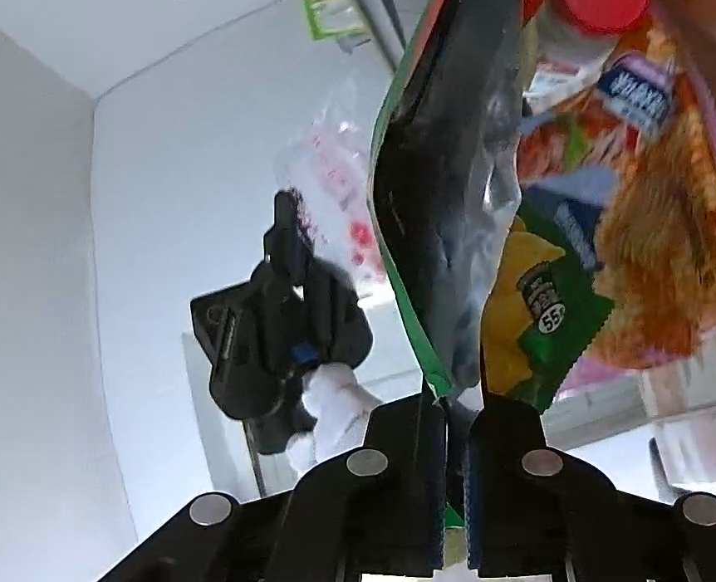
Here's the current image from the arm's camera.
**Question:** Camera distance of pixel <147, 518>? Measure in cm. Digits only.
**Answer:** 207

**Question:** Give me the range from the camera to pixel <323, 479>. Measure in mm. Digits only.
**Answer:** 79

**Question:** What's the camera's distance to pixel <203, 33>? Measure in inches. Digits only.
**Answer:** 97

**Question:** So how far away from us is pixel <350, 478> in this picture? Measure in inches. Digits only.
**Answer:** 3

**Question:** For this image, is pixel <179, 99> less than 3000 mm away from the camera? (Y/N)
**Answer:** Y

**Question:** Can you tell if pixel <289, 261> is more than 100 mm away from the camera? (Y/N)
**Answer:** Y

